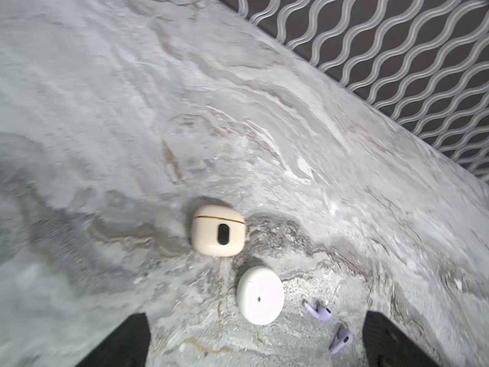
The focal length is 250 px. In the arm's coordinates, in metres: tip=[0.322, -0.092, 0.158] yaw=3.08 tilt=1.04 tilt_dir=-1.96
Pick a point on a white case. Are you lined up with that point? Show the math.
White case: pixel (260, 296)
Where the gripper would land if lowered straight down: (170, 329)
Offset right in the picture ≈ 0.074 m
Offset up in the picture ≈ 0.025 m
Picture right, in the arm's axes = (cos(yaw), sin(yaw)) = (cos(3.08), sin(3.08)) = (-0.998, 0.062)
Picture up, in the arm's axes = (-sin(yaw), cos(yaw)) = (-0.062, -0.998)
Move = offset right × picture right + offset up × picture up = 0.074 × (-0.998, 0.062) + 0.025 × (-0.062, -0.998) = (-0.075, -0.020) m
Target = tip + move = (0.322, -0.092) + (-0.075, -0.020) = (0.247, -0.112) m
Length of the move = √((-0.075)² + (-0.020)²) = 0.078 m
Lined up (within 0.02 m)? 0.078 ≥ 0.02, so no
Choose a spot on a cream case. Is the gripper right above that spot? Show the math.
Cream case: pixel (218, 230)
Where the gripper would land if lowered straight down: (170, 329)
Offset right in the picture ≈ 0.026 m
Offset up in the picture ≈ 0.077 m
Picture right, in the arm's axes = (cos(yaw), sin(yaw)) = (cos(3.08), sin(3.08)) = (-0.998, 0.062)
Picture up, in the arm's axes = (-sin(yaw), cos(yaw)) = (-0.062, -0.998)
Move = offset right × picture right + offset up × picture up = 0.026 × (-0.998, 0.062) + 0.077 × (-0.062, -0.998) = (-0.031, -0.075) m
Target = tip + move = (0.322, -0.092) + (-0.031, -0.075) = (0.291, -0.167) m
Length of the move = √((-0.031)² + (-0.075)²) = 0.081 m
Lined up (within 0.02 m)? 0.081 ≥ 0.02, so no
